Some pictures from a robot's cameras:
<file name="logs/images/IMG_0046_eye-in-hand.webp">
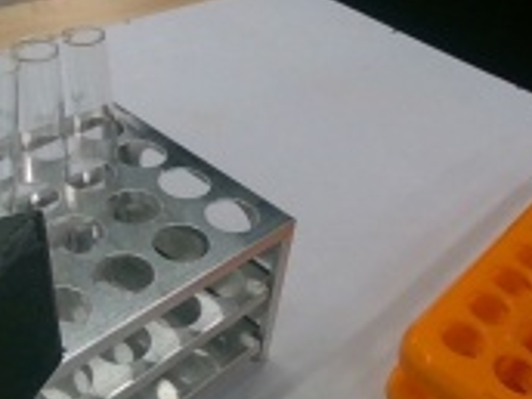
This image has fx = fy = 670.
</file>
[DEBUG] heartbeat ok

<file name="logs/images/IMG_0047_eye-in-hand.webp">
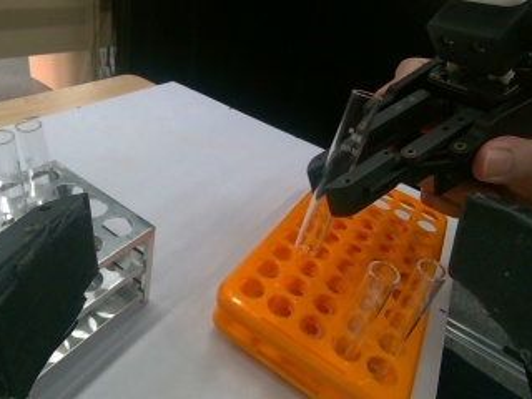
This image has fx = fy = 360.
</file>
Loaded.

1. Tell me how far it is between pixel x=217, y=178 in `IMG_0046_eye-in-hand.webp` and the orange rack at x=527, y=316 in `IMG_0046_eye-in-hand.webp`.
5.1 inches
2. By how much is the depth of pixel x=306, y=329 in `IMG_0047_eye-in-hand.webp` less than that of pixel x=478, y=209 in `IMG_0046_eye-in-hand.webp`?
6.3 inches
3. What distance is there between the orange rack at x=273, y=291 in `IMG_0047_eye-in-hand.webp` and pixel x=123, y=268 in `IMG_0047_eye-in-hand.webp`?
3.8 inches
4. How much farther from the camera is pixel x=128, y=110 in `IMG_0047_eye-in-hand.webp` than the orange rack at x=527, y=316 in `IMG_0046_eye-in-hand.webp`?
9.8 inches
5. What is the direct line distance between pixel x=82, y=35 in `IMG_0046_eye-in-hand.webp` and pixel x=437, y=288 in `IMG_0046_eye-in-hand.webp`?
8.0 inches
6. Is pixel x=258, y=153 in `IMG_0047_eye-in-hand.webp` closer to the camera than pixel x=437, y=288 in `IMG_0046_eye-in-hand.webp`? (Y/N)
N
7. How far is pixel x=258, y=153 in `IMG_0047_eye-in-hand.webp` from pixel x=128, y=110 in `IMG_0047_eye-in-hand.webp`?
7.7 inches
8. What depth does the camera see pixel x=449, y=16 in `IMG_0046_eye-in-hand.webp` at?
48.6 inches
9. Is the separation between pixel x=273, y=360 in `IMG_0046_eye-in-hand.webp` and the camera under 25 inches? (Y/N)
Y
